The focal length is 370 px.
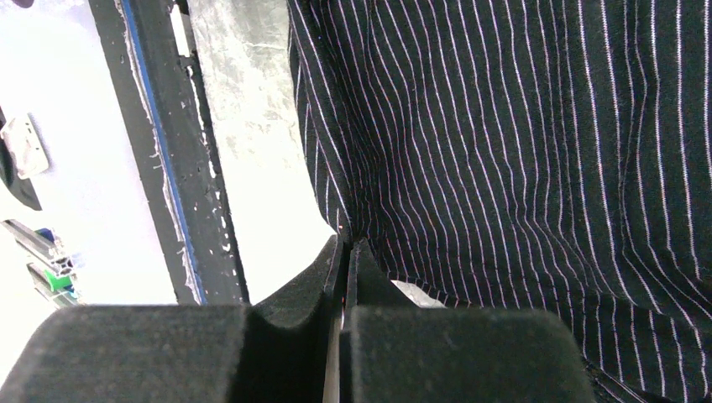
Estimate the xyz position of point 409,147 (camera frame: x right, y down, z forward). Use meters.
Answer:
(0.021, -0.024, 0.165)

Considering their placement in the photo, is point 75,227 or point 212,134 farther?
point 75,227

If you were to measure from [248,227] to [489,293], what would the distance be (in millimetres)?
168

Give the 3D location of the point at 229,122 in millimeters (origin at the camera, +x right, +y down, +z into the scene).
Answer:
(-86, -50, 235)

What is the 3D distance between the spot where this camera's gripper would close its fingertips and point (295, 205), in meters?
0.08

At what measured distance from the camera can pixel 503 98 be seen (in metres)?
0.14

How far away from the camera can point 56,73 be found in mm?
377

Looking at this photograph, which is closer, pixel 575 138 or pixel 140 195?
pixel 575 138

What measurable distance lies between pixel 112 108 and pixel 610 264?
38.3 centimetres

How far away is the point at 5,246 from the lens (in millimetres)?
793

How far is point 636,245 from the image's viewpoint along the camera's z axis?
5.16 inches

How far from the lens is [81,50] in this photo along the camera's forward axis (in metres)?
0.32

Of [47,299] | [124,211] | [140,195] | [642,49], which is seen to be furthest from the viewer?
[47,299]

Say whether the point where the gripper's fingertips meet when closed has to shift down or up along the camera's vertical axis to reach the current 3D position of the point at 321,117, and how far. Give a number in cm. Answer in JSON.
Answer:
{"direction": "up", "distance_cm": 5.8}

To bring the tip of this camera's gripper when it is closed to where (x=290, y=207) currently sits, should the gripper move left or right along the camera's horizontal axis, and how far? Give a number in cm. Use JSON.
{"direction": "left", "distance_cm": 3.8}

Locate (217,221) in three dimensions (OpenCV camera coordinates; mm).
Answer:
(-111, 16, 279)

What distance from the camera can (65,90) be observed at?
1.243ft

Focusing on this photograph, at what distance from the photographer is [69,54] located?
34.3cm

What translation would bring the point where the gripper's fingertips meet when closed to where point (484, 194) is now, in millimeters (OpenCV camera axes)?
(57, -21, 3)

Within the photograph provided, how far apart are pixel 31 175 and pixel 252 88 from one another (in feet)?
1.79

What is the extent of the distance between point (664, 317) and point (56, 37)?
1.638ft

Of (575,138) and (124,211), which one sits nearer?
(575,138)

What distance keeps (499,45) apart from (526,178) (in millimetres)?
51

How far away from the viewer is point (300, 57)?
0.17 meters

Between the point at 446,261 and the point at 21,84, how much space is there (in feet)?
1.91

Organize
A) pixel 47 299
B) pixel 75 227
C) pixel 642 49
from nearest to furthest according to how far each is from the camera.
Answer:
pixel 642 49 → pixel 75 227 → pixel 47 299

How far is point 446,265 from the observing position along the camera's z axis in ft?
0.57
